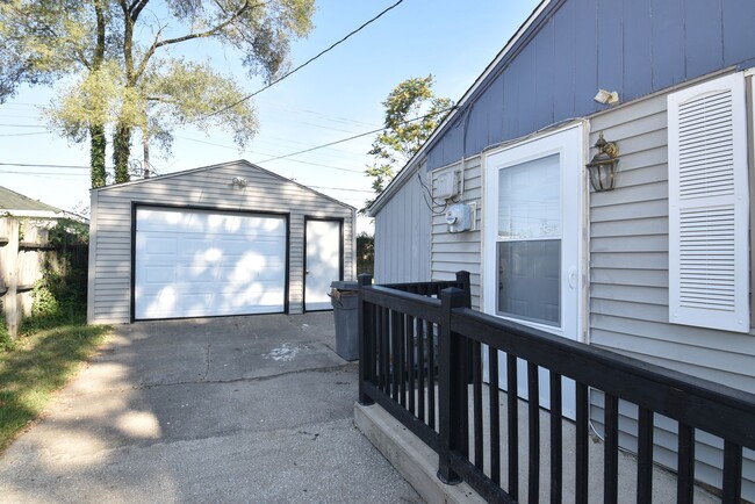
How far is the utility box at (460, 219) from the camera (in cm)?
378.1
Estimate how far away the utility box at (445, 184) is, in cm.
398.6
